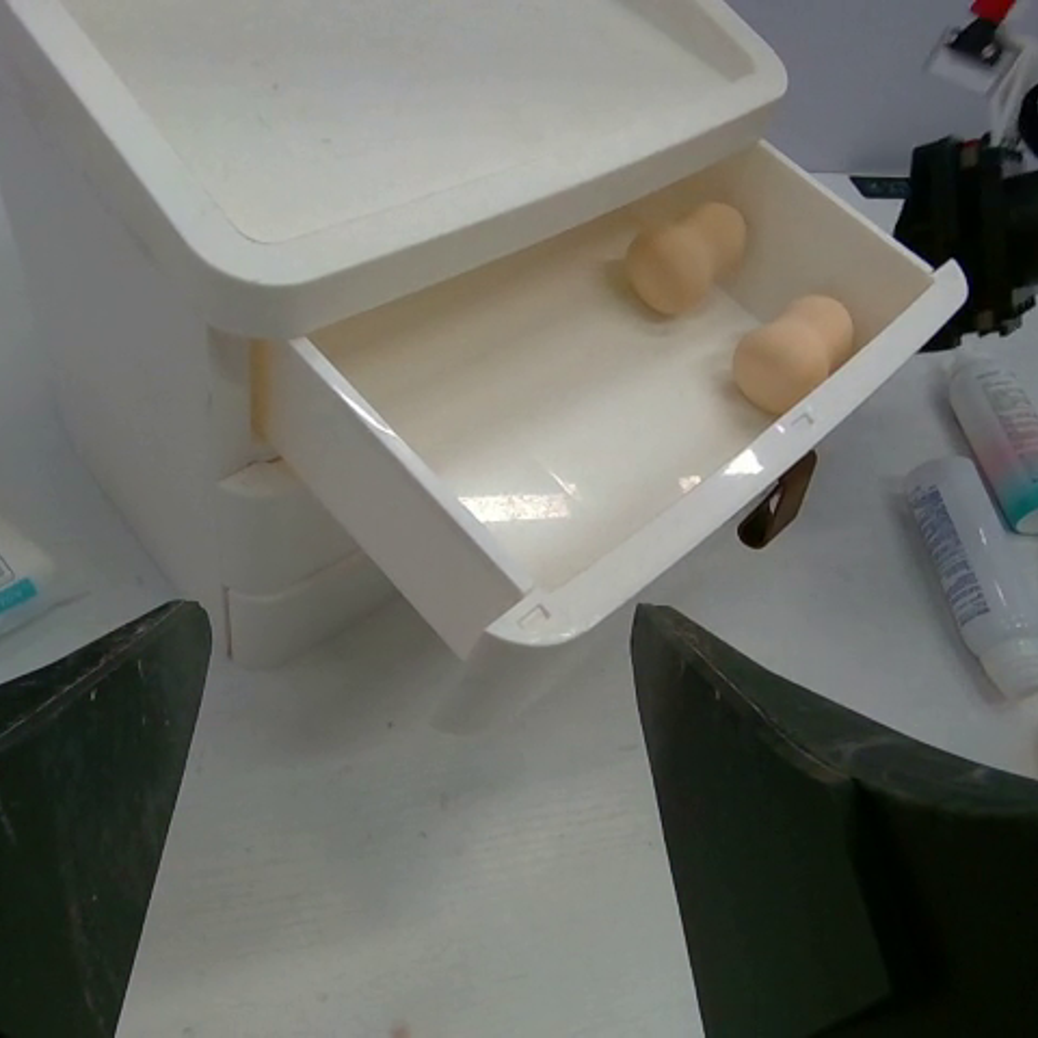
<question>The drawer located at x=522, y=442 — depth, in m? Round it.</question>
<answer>Approximately 0.33 m.</answer>
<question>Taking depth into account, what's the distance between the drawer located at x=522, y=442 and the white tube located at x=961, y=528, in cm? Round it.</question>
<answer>They're about 35 cm apart.</answer>
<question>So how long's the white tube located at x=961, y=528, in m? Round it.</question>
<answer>I make the white tube located at x=961, y=528 about 0.15 m.</answer>
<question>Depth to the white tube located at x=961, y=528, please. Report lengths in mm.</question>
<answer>Around 522 mm.</answer>
